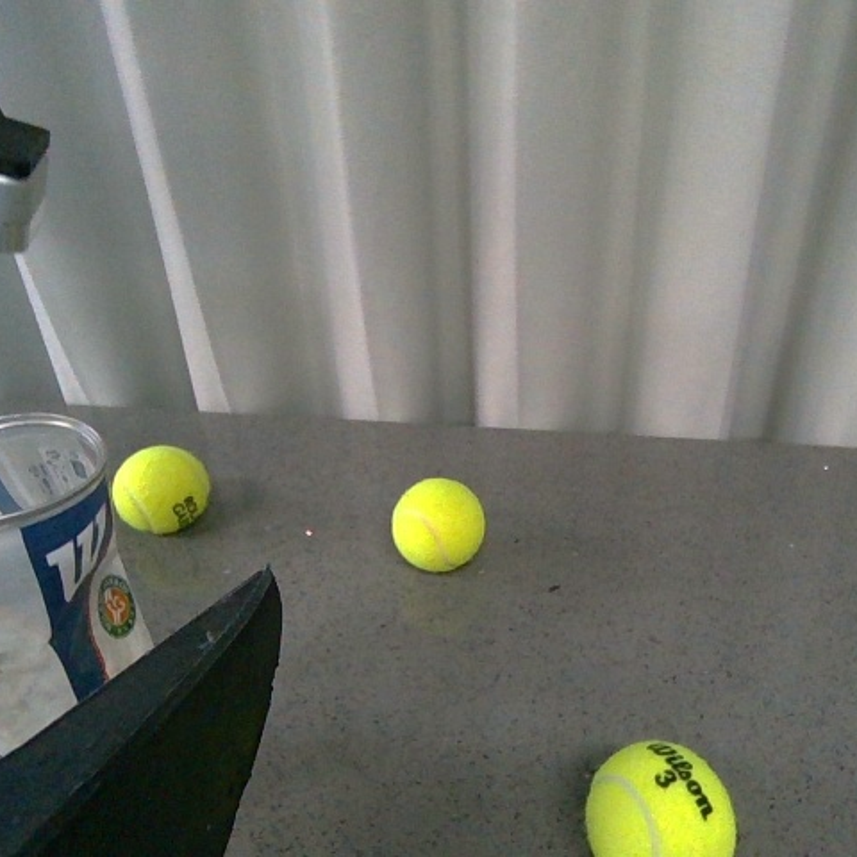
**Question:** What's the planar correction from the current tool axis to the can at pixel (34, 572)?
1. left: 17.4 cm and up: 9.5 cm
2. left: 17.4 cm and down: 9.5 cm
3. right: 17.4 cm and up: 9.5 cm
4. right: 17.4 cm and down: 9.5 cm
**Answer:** 2.

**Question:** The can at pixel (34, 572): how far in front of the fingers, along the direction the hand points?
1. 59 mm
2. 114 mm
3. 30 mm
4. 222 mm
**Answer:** 2.

